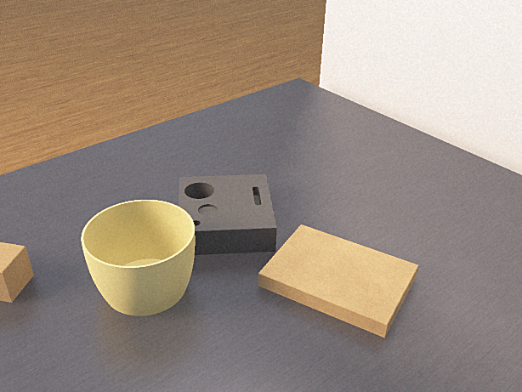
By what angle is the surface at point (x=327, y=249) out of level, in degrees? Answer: 0
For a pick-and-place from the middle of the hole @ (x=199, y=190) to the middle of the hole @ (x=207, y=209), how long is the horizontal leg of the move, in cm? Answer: 4.7
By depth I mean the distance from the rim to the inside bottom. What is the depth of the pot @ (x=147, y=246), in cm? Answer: 7.8
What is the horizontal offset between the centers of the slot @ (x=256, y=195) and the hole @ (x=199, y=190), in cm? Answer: 7.8
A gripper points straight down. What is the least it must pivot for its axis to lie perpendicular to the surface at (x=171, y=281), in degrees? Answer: 84
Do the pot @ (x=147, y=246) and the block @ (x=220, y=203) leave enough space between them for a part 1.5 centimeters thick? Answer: no
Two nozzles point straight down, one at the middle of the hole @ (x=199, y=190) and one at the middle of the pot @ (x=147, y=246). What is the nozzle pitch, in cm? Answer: 15.6
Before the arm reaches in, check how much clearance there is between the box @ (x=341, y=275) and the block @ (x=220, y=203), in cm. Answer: 1.3
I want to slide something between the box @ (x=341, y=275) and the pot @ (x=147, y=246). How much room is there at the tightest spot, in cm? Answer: 7.5
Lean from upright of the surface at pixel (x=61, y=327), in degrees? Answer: 90
